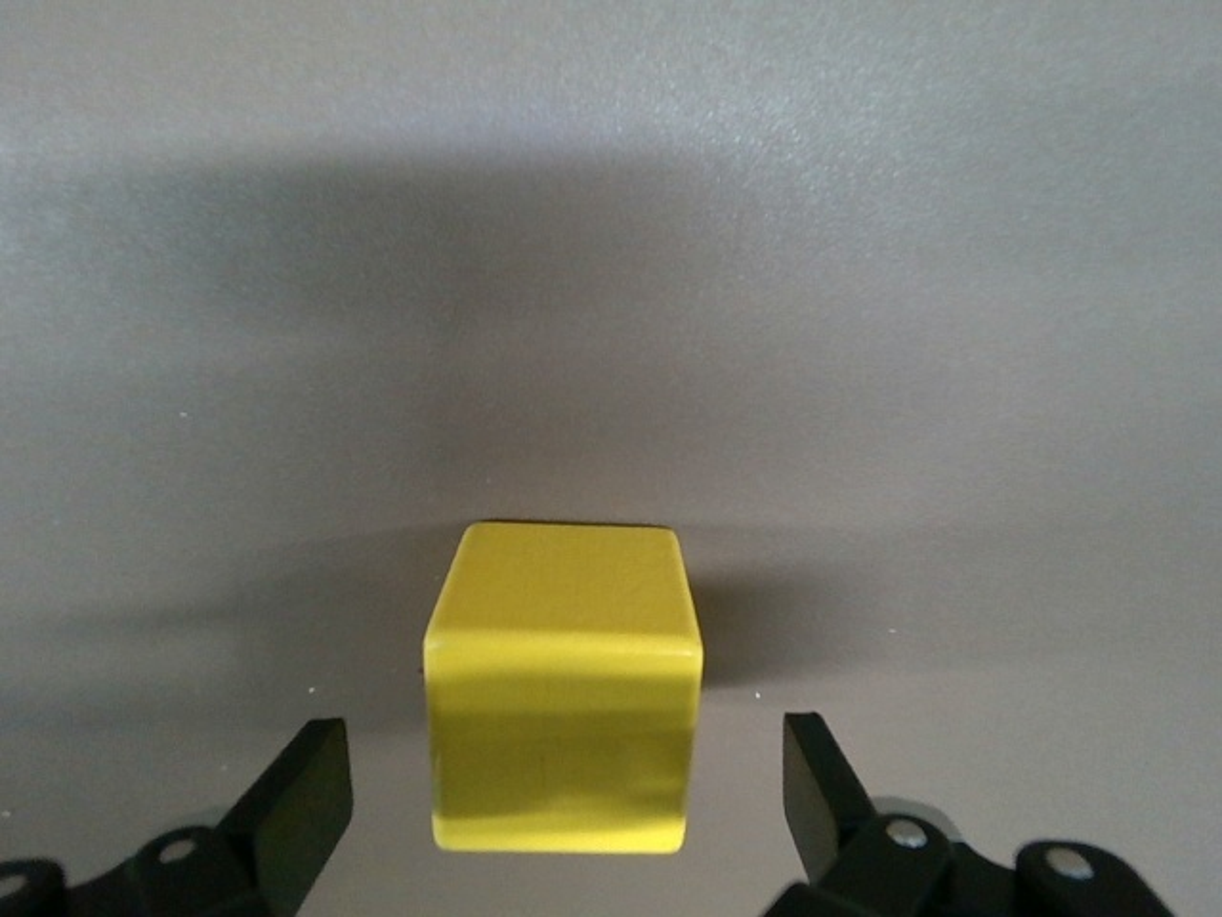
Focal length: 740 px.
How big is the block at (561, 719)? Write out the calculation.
True size ~ 6.5 cm
Edge pixels: (559, 850), (565, 523)
Apparent size = sqrt((565 - 559)**2 + (850 - 523)**2) = 327 px
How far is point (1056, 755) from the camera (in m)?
0.193
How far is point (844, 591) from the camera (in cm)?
17.6
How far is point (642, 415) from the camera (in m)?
0.161
